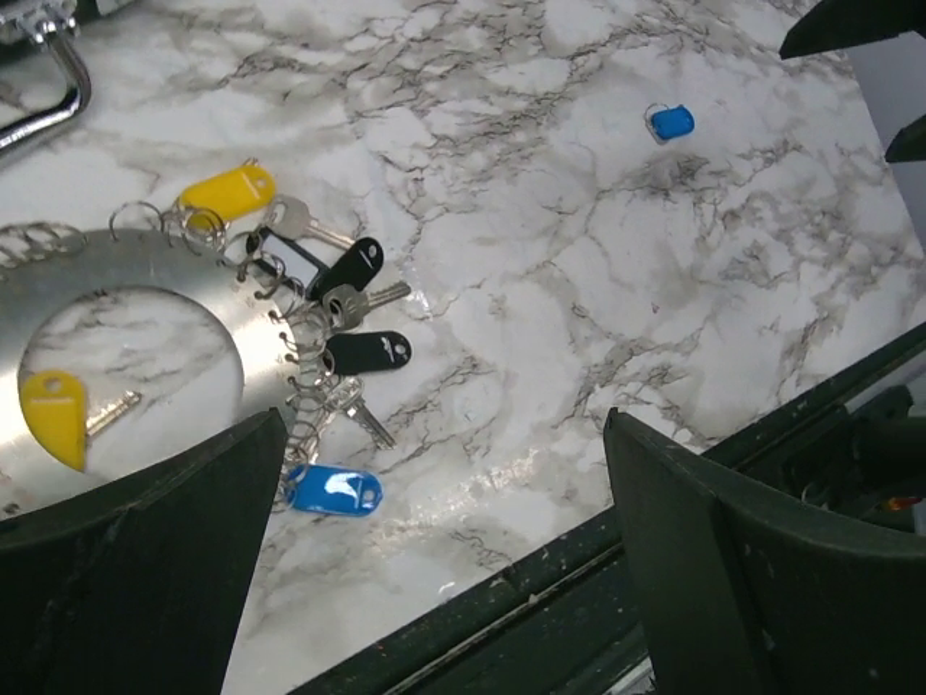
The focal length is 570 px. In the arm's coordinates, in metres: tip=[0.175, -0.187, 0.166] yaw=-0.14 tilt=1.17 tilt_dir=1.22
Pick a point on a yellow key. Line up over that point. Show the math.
Yellow key: at (52, 397)
Where the gripper would land: (317, 459)
Error right in the picture ~ -0.111 m
Error up in the picture ~ 0.022 m
Picture right, in the arm's axes = (cos(yaw), sin(yaw)) = (cos(-0.14), sin(-0.14)) = (0.990, -0.140)
Picture up, in the arm's axes = (-sin(yaw), cos(yaw)) = (0.140, 0.990)
Move = error right * picture right + error up * picture up = -0.111 * (0.990, -0.140) + 0.022 * (0.140, 0.990) = (-0.107, 0.037) m
Target = tip + move = (0.175, -0.187) + (-0.107, 0.037) = (0.068, -0.150) m
Length of the move = sqrt((-0.107)**2 + 0.037**2) = 0.113 m
Lined up before moving (within 0.02 m)? 0.113 >= 0.02, so no
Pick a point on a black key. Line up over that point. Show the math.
Black key: at (381, 351)
Where the gripper would land: (317, 459)
Error right in the picture ~ 0.029 m
Error up in the picture ~ 0.057 m
Picture right, in the arm's axes = (cos(yaw), sin(yaw)) = (cos(-0.14), sin(-0.14)) = (0.990, -0.140)
Picture up, in the arm's axes = (-sin(yaw), cos(yaw)) = (0.140, 0.990)
Move = error right * picture right + error up * picture up = 0.029 * (0.990, -0.140) + 0.057 * (0.140, 0.990) = (0.037, 0.052) m
Target = tip + move = (0.175, -0.187) + (0.037, 0.052) = (0.212, -0.135) m
Length of the move = sqrt(0.037**2 + 0.052**2) = 0.064 m
Lined up before moving (within 0.02 m)? 0.064 >= 0.02, so no
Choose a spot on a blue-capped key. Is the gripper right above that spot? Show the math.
Blue-capped key: at (326, 488)
Where the gripper would land: (317, 459)
Error right in the picture ~ 0.005 m
Error up in the picture ~ -0.014 m
Picture right, in the arm's axes = (cos(yaw), sin(yaw)) = (cos(-0.14), sin(-0.14)) = (0.990, -0.140)
Picture up, in the arm's axes = (-sin(yaw), cos(yaw)) = (0.140, 0.990)
Move = error right * picture right + error up * picture up = 0.005 * (0.990, -0.140) + (-0.014) * (0.140, 0.990) = (0.003, -0.015) m
Target = tip + move = (0.175, -0.187) + (0.003, -0.015) = (0.178, -0.202) m
Length of the move = sqrt(0.003**2 + (-0.015)**2) = 0.015 m
Lined up (within 0.02 m)? 0.015 < 0.02, so yes
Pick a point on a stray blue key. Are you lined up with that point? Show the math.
Stray blue key: at (670, 123)
Where the gripper would land: (317, 459)
Error right in the picture ~ 0.255 m
Error up in the picture ~ 0.265 m
Picture right, in the arm's axes = (cos(yaw), sin(yaw)) = (cos(-0.14), sin(-0.14)) = (0.990, -0.140)
Picture up, in the arm's axes = (-sin(yaw), cos(yaw)) = (0.140, 0.990)
Move = error right * picture right + error up * picture up = 0.255 * (0.990, -0.140) + 0.265 * (0.140, 0.990) = (0.290, 0.227) m
Target = tip + move = (0.175, -0.187) + (0.290, 0.227) = (0.465, 0.040) m
Length of the move = sqrt(0.290**2 + 0.227**2) = 0.368 m
Lined up (within 0.02 m)? 0.368 >= 0.02, so no
